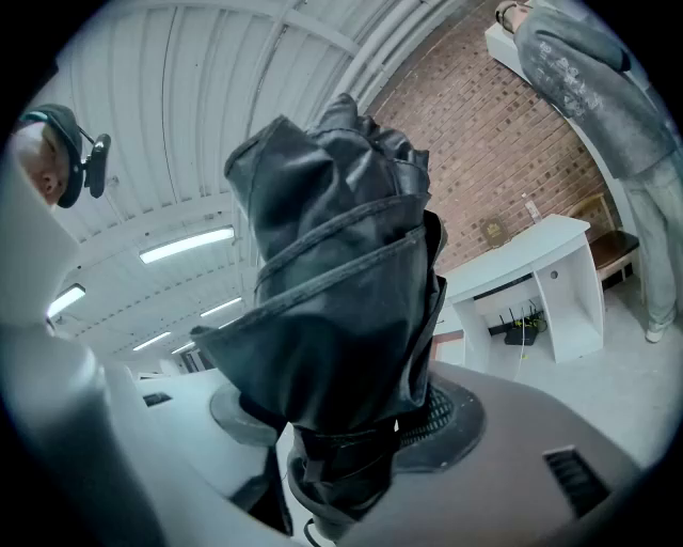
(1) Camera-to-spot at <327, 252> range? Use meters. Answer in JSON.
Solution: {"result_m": 0.064}
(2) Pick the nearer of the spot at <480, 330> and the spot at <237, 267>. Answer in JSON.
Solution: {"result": "spot at <480, 330>"}
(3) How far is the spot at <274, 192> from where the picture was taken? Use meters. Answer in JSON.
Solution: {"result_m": 0.062}
